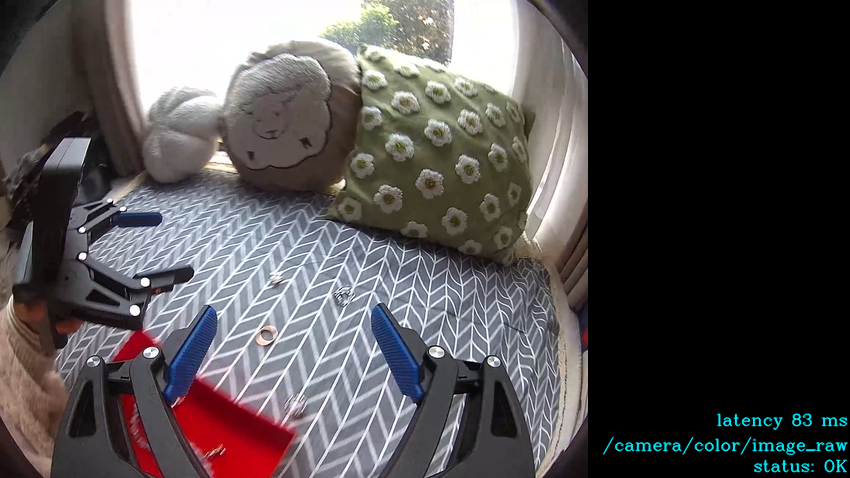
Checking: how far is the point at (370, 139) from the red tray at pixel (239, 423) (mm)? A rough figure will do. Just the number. 431
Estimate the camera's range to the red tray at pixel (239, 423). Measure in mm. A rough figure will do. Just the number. 177
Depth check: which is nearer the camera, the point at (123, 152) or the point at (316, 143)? point at (316, 143)
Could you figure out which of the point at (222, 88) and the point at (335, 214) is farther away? point at (222, 88)
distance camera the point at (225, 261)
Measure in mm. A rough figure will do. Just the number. 347
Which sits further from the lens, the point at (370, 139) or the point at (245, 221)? point at (245, 221)
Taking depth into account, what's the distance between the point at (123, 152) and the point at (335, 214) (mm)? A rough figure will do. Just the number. 785
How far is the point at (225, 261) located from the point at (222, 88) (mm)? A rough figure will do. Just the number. 490
